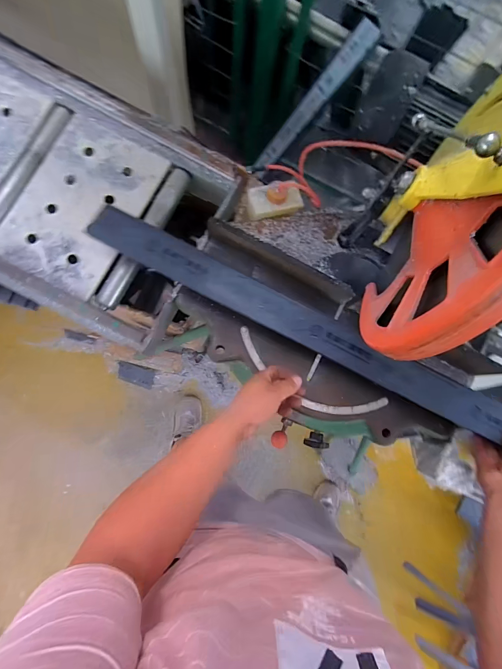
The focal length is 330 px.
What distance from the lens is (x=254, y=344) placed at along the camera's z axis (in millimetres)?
586

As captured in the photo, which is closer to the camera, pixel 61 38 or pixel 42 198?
pixel 42 198

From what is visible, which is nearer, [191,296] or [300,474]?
[191,296]

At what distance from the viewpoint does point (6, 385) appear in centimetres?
127.3

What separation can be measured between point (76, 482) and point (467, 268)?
1.501 m

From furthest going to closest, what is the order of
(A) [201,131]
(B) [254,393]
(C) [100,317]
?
1. (A) [201,131]
2. (C) [100,317]
3. (B) [254,393]

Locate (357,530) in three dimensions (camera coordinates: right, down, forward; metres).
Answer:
(0.416, 0.764, 1.271)

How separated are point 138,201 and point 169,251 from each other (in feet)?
0.515

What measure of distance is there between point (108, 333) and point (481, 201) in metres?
0.548

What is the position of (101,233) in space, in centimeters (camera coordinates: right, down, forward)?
(-24.5, -16.4, 53.3)

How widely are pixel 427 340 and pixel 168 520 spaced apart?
13.01 inches

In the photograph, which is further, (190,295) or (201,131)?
(201,131)

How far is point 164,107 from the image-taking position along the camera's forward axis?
2.605 feet

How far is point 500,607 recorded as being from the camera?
0.359 m

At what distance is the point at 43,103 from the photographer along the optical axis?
1.985ft

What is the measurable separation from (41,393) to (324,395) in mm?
1210

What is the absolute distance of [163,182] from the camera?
62.4 cm

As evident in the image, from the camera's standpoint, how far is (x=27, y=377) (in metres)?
1.288

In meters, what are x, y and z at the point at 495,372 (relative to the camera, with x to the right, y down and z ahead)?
(0.412, 0.064, 0.551)

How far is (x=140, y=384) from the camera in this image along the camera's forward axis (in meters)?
1.327

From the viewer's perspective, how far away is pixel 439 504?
113.5 cm

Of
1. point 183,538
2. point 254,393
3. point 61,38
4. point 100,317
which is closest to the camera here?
point 183,538

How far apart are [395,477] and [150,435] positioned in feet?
3.193
